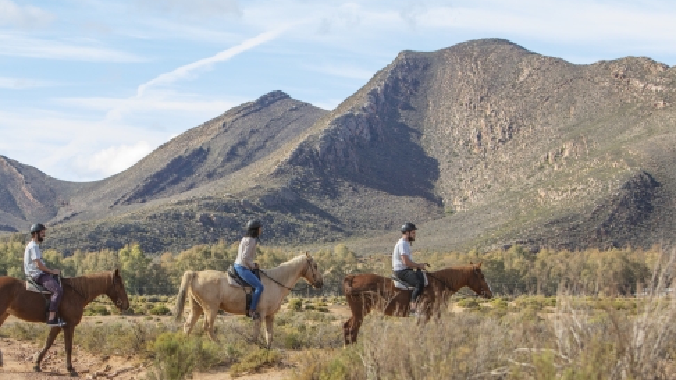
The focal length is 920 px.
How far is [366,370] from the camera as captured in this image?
927 centimetres

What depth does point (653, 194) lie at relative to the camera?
73.5m

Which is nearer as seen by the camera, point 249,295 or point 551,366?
point 551,366

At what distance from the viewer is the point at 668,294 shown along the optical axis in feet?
26.9

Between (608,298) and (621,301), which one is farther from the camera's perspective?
(621,301)

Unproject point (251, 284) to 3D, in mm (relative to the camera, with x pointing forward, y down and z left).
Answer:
(16028, 1664, 1528)

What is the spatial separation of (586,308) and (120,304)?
32.6ft

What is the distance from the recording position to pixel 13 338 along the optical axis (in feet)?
87.1

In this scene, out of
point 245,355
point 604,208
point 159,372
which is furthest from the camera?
point 604,208

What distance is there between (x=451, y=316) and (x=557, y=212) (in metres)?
67.0

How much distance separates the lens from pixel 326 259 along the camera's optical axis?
212ft

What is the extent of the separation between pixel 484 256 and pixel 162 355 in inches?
2102

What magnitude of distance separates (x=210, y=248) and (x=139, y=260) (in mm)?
7101

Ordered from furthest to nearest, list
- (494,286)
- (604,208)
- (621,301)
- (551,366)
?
(604,208) → (494,286) → (621,301) → (551,366)

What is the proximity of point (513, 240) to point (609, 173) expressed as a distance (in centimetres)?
1164

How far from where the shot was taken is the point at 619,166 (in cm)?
7825

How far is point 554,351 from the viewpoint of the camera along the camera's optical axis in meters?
7.55

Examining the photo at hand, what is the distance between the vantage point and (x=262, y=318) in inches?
645

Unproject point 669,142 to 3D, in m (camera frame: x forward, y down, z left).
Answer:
(80.60, -3.95, -28.04)

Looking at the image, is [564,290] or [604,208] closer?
[564,290]

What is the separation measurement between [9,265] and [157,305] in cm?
3305

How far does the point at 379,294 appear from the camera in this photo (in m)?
13.9

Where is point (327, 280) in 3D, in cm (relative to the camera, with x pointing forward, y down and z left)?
(6311, 623, 73)
